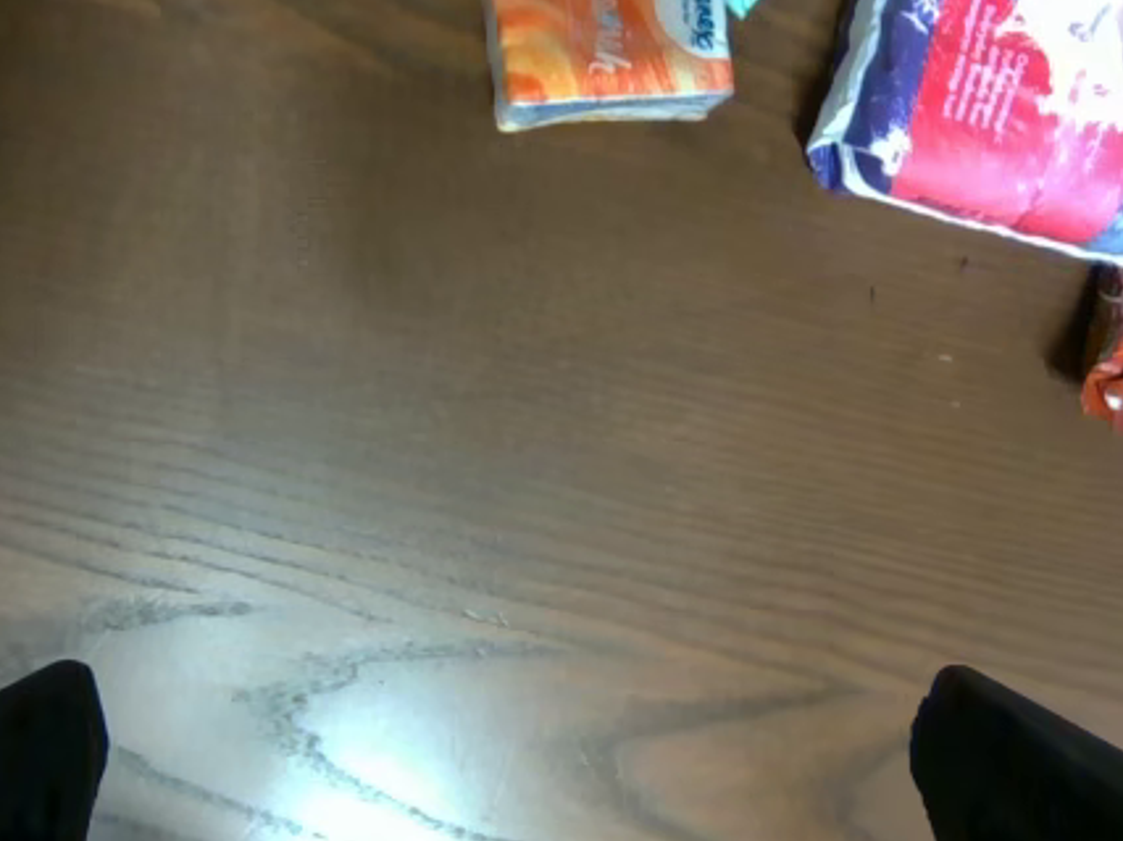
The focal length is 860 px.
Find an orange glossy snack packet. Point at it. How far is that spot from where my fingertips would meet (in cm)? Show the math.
Where the fingertips would meet: pixel (494, 713), depth: about 9.5 cm
Orange glossy snack packet: pixel (606, 3), depth: about 25.7 cm
Ahead = object depth - fingertip depth = 25.7 - 9.5 = 16.2 cm
Right of the fingertips: about 3.2 cm
Down from the fingertips: about -15.7 cm
Distance = sqrt(ahead^2 + right^2 + down^2) = sqrt(16.2^2 + 3.2^2 + (-15.7)^2) = 22.8 cm
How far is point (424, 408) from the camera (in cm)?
29.0
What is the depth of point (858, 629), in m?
0.32
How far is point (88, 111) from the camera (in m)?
0.27
